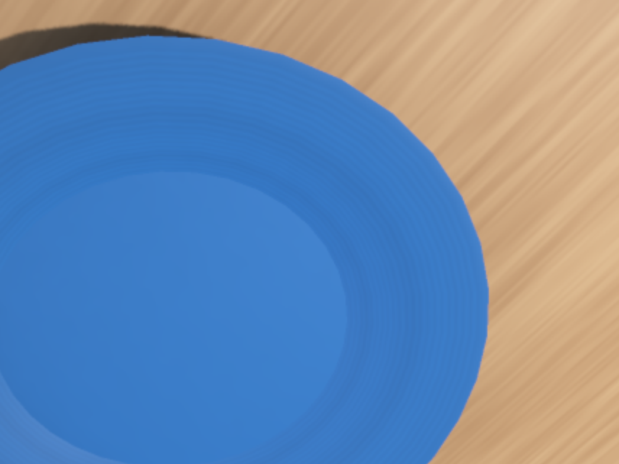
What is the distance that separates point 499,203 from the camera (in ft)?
0.857

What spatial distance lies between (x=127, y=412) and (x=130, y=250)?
5.9 cm

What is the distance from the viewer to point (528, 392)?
0.979ft

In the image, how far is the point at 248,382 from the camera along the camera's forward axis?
273mm

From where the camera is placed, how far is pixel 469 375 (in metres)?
0.268

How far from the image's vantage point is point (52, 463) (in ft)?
0.895

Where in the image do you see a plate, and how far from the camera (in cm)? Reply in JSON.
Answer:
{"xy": [155, 310], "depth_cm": 25.6}

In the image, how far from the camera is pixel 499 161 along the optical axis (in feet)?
0.835

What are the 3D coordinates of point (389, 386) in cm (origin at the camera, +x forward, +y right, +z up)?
(27.4, 2.6, -5.0)

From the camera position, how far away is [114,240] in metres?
0.243

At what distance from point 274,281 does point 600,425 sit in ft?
0.459

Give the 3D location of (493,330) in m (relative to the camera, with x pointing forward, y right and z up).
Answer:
(0.283, 0.061, -0.033)

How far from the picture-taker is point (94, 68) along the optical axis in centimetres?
20.8
